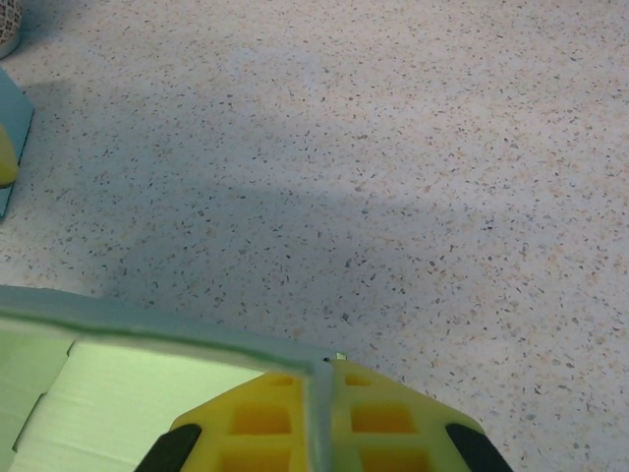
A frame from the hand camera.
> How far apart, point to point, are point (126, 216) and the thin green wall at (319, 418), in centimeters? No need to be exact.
22 centimeters
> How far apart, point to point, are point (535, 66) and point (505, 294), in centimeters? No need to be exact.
19 centimeters
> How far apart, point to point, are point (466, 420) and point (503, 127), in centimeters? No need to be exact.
25 centimeters
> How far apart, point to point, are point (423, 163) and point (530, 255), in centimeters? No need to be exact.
9 centimeters
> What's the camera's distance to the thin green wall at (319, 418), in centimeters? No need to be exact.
6 centimeters
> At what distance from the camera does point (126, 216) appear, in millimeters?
245 millimeters
